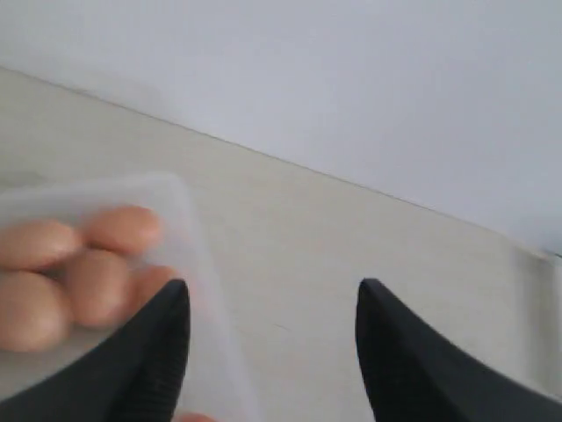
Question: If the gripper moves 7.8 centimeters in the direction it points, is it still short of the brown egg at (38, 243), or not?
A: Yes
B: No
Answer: A

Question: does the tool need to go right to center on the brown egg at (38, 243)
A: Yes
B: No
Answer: B

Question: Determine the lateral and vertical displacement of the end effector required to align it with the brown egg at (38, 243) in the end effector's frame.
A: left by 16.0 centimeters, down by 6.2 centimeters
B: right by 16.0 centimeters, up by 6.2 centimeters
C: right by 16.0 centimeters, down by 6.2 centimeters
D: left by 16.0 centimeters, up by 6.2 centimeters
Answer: A

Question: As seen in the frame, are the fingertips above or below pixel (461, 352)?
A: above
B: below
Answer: A

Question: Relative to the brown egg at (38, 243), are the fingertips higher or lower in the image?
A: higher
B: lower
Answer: B

